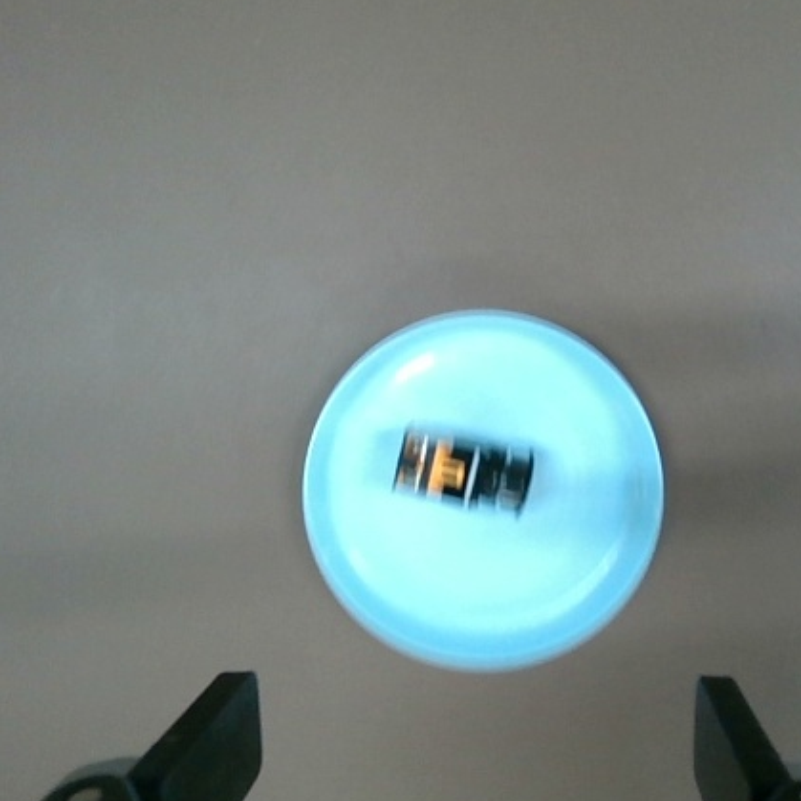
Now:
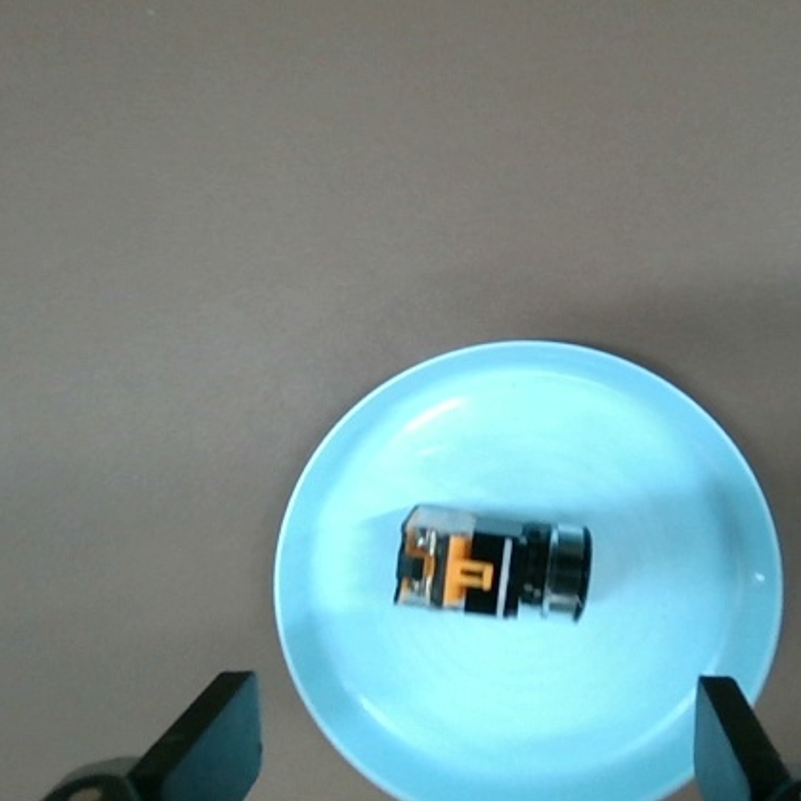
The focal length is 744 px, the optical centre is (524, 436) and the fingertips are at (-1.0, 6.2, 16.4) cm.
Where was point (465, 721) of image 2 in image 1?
[432, 583]
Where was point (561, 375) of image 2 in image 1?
[526, 341]
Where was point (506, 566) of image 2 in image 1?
[473, 471]
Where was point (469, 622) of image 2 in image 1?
[443, 508]
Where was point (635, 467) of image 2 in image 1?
[571, 412]
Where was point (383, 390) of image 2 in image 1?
[397, 338]
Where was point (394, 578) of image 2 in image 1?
[393, 473]
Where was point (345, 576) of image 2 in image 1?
[356, 470]
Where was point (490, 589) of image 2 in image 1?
[460, 488]
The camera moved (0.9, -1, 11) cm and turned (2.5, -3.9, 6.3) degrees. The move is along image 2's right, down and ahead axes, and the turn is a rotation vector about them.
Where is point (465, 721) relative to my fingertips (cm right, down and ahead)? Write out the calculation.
Match in image 1: (432, 583)
Lens distortion: small
Corrected for the turn = (432, 583) rotated by (-2.5, 3.9, -6.3) degrees = (501, 623)
Parallax in y = 623 - 721 = -98 px
Pixels from centre = 623 - 436 = 187 px
Depth = (focal length * move down - pixels from centre * move ahead) / parallax = (744 * (-1) - 187 * 11) / (-98) = (-744 - 2057) / (-98) = -2801 / (-98) = 28.6 cm
Right of the camera = (x - centre x) * depth / focal length = (465 - 524) * 28.6 / 744 = -2.3 cm
Down from the camera = (y - centre y) * depth / focal length = (721 - 436) * 28.6 / 744 = 11.0 cm
From the fingertips = (right, down, depth) - fingertips = (-2.3, 11.0, 28.6) - (-1.0, 6.2, 16.4) = (-1.3, 4.8, 12.2) cm
Between the fingers? no
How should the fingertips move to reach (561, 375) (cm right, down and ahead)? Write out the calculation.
Match in image 1: (526, 341)
Lens distortion: small
Corrected for the turn = (526, 341) rotated by (-2.5, 3.9, -6.3) degrees = (568, 371)
Parallax in x = 568 - 561 = 7 px, too small to triangulate
Depth by eye ~ 26.6 cm
Right of the camera = (x - centre x) * depth / focal length = (561 - 524) * 26.6 / 744 = 1.3 cm
Down from the camera = (y - centre y) * depth / focal length = (375 - 436) * 26.6 / 744 = -2.2 cm
From the fingertips = (right, down, depth) - fingertips = (1.3, -2.2, 26.6) - (-1.0, 6.2, 16.4) = (2.3, -8.4, 10.2) cm
Between the fingers? no
